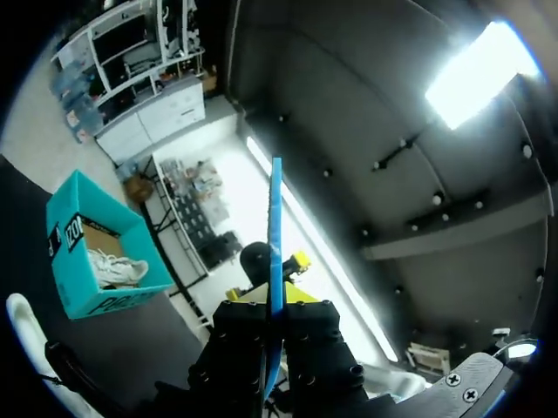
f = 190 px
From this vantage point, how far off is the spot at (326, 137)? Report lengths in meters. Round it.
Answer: About 2.72 m
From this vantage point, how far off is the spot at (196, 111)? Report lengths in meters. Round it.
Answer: About 2.63 m
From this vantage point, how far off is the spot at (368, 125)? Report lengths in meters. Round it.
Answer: About 1.97 m
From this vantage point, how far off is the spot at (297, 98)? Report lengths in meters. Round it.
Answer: About 2.69 m
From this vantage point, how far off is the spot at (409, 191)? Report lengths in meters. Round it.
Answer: About 1.93 m
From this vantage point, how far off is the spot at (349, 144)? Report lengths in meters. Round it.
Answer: About 2.42 m
